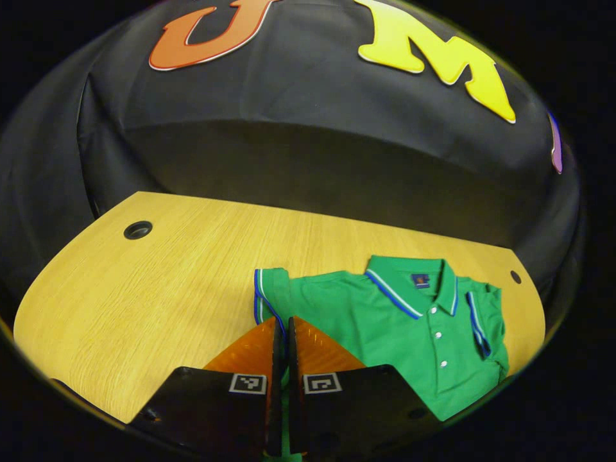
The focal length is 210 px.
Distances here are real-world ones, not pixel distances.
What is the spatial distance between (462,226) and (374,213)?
0.22 metres

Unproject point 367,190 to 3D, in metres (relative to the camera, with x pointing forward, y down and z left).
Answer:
(0.333, -0.077, -0.103)

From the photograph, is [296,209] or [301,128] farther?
[296,209]

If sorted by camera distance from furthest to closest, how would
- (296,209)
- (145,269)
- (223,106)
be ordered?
(296,209) > (223,106) > (145,269)

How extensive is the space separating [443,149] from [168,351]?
45.6cm

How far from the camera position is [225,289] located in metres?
0.20

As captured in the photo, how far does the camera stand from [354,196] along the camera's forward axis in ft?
1.13

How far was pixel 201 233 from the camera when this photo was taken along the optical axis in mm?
274

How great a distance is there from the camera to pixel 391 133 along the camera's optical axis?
0.838 feet

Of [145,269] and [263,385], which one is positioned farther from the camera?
[145,269]

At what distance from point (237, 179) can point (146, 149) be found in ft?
0.72

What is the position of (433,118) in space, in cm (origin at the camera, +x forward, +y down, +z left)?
(22.6, -19.6, -19.9)

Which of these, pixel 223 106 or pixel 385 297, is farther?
pixel 223 106

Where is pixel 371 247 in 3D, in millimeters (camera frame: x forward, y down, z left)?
(312, 29, -100)

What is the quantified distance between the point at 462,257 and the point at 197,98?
586mm

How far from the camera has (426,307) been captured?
20.5 centimetres

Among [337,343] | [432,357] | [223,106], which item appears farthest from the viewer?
[223,106]

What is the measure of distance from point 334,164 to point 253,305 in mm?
254

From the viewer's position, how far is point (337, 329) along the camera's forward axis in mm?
179

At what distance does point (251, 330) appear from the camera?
0.378 ft

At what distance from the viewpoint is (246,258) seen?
0.25 m

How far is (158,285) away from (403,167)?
39.0cm

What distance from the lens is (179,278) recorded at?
19.7 centimetres
